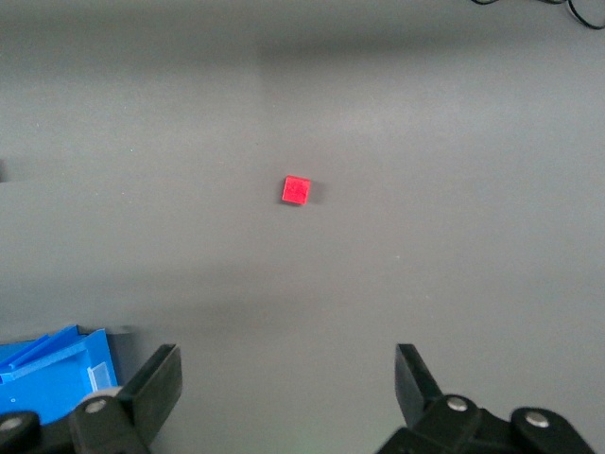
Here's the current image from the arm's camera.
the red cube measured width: 3.9 cm
